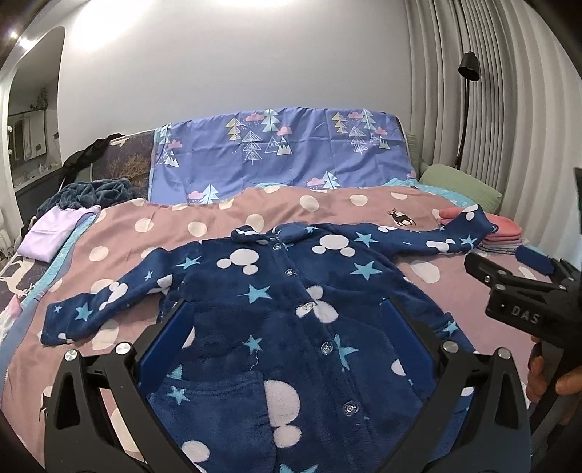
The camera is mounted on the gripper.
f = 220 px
What's the z-distance of the spot at pixel (341, 156) from the camera?
A. 1.151 m B. 0.700 m
A.

What's the z-distance of the spot at pixel (187, 117) from the camera?
A. 1.109 m B. 0.409 m C. 0.673 m D. 1.825 m
A.

What's the z-distance of the spot at pixel (301, 86) from the camera?
A. 1.159 m B. 0.143 m C. 0.287 m D. 0.577 m
A.

What's the z-distance of the spot at pixel (288, 94) from the camera?
A. 1.169 m B. 4.889 m C. 0.571 m D. 2.390 m
A.

What's the z-distance of the spot at pixel (438, 243) from the camera?
A. 0.759 m B. 0.437 m
B.

